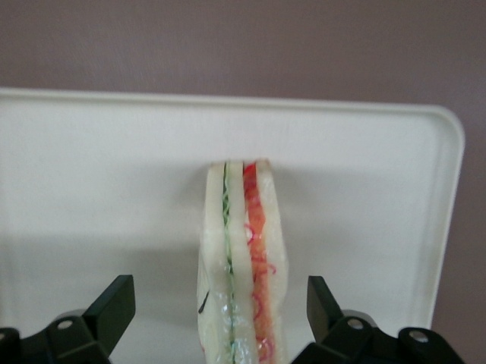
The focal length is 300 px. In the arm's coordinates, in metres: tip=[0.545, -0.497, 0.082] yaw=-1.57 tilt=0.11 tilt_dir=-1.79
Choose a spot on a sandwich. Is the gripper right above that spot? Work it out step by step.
Sandwich: pixel (241, 258)
Going straight down, the gripper lands at: (223, 279)
Gap right in the image ≈ 0.011 m
Gap up in the image ≈ 0.012 m
Image right, in the arm's axes = (cos(yaw), sin(yaw)) = (cos(-1.57), sin(-1.57)) = (0.001, -1.000)
Image up, in the arm's axes = (-sin(yaw), cos(yaw)) = (1.000, 0.001)
Move = gap right × image right + gap up × image up = 0.011 × (0.001, -1.000) + 0.012 × (1.000, 0.001) = (0.012, -0.011) m
New position = tip + move = (0.545, -0.497) + (0.012, -0.011) = (0.557, -0.508) m
Distance to move = √(0.012² + (-0.011)²) = 0.016 m
Lined up (within 0.02 m)? 0.016 < 0.02, so yes
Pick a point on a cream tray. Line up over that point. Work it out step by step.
Cream tray: pixel (114, 189)
Going straight down, the gripper lands at: (223, 279)
Gap right in the image ≈ -0.079 m
Gap up in the image ≈ 0.038 m
Image right, in the arm's axes = (cos(yaw), sin(yaw)) = (cos(-1.57), sin(-1.57)) = (0.001, -1.000)
Image up, in the arm's axes = (-sin(yaw), cos(yaw)) = (1.000, 0.001)
Move = gap right × image right + gap up × image up = -0.079 × (0.001, -1.000) + 0.038 × (1.000, 0.001) = (0.038, 0.079) m
New position = tip + move = (0.545, -0.497) + (0.038, 0.079) = (0.583, -0.418) m
Distance to move = √(0.038² + 0.079²) = 0.088 m
Lined up to begin with (within 0.02 m)? 0.088 ≥ 0.02, so no
